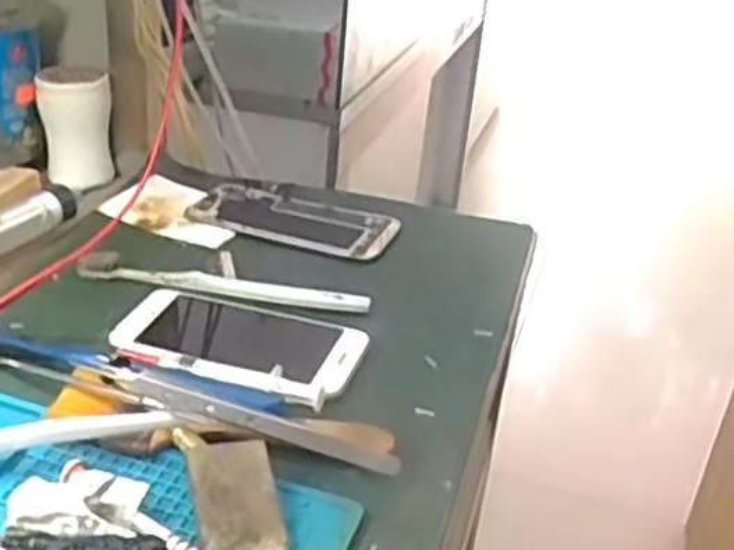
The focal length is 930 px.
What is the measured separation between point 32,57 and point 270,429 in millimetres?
381

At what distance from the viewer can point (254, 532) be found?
0.375 meters

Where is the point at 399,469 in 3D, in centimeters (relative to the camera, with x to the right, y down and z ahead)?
(1.4, 9.0, 42.5)

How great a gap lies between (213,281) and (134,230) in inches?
3.72

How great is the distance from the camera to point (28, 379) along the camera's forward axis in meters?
0.465

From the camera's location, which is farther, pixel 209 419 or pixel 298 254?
pixel 298 254

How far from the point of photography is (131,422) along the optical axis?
0.414 metres

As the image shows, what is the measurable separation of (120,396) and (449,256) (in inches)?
10.88

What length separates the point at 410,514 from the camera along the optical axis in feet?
1.324

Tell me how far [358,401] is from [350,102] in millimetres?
942

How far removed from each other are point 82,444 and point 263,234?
261mm

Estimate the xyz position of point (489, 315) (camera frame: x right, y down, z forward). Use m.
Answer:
(0.073, 0.025, 0.565)

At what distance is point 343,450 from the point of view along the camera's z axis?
0.426 meters

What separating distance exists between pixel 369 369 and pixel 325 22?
877 millimetres

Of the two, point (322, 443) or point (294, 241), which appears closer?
point (322, 443)

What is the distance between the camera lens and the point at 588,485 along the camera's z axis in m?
1.564

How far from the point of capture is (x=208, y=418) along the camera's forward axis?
1.374 ft

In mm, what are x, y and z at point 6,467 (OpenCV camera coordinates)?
(-161, 86, 397)

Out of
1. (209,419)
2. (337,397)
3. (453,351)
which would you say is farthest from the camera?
(453,351)

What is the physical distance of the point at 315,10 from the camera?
1.290 metres

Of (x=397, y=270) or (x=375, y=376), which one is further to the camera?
(x=397, y=270)

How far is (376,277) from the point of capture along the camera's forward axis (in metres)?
0.581

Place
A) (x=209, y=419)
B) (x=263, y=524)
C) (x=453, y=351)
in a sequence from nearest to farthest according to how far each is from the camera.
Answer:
1. (x=263, y=524)
2. (x=209, y=419)
3. (x=453, y=351)
